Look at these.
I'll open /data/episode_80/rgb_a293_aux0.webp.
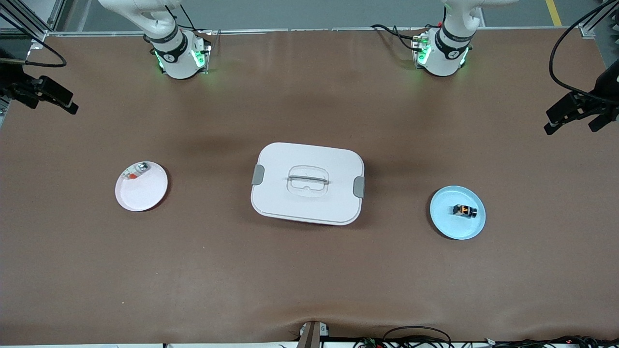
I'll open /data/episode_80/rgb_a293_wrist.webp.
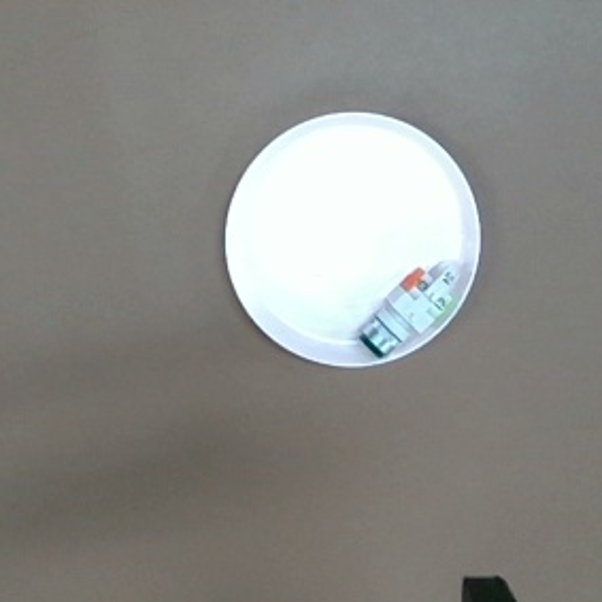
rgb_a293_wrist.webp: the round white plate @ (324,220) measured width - 18.7 cm.
